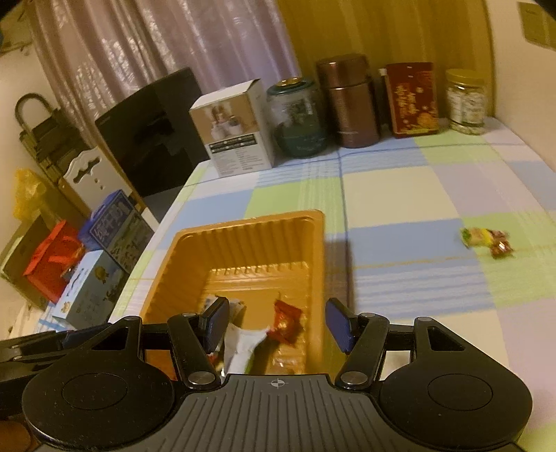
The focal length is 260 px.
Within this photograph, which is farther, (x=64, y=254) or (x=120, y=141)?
(x=64, y=254)

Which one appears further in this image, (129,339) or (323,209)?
(323,209)

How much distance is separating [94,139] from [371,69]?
6.806ft

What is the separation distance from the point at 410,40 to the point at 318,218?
0.495 m

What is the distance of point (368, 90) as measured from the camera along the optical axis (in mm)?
434

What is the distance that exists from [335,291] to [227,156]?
39.2 cm

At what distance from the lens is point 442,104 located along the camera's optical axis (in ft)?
1.553

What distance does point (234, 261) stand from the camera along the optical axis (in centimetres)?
36.8

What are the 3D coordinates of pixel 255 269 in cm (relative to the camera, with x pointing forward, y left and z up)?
(35.9, 3.0, -4.0)

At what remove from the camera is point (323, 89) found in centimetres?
46.8

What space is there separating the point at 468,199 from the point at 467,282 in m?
0.157

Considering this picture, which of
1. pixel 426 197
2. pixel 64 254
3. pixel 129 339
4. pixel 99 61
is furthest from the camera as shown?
pixel 99 61

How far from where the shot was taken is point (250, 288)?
340 millimetres

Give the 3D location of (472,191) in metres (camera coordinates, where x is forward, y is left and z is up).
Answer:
(0.326, -0.314, 0.081)

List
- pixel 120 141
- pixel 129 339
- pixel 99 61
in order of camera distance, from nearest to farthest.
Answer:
pixel 129 339 < pixel 120 141 < pixel 99 61

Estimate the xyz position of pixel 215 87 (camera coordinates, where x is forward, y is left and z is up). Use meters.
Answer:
(1.283, 0.358, 0.884)

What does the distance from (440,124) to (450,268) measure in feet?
1.397

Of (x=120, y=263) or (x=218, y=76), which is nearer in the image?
(x=120, y=263)

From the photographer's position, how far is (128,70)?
116.8cm

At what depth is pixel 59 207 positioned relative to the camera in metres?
1.385

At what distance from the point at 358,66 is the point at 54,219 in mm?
1981

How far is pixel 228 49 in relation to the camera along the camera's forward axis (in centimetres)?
112.6

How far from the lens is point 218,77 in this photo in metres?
1.237
